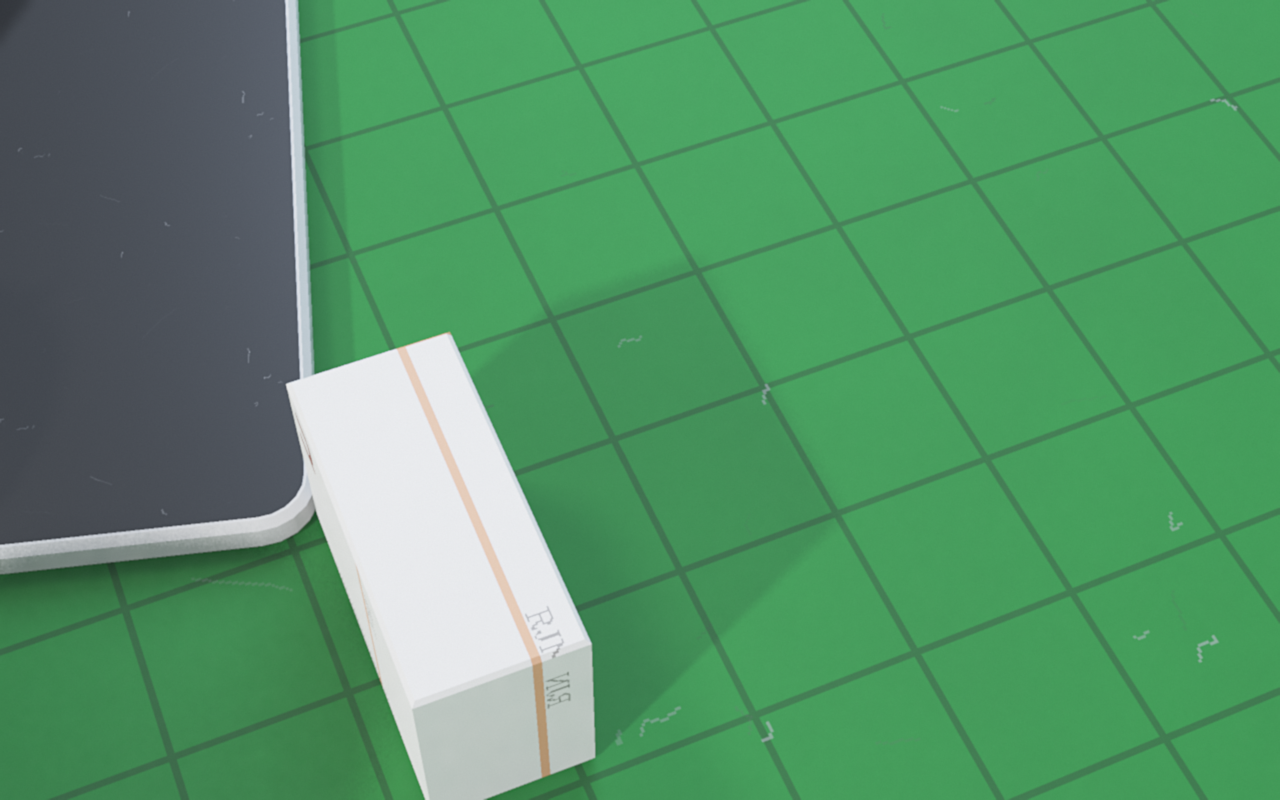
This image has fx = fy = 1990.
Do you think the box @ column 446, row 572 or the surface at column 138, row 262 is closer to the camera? The box @ column 446, row 572
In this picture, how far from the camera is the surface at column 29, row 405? ~378 millimetres
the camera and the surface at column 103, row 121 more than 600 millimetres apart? No
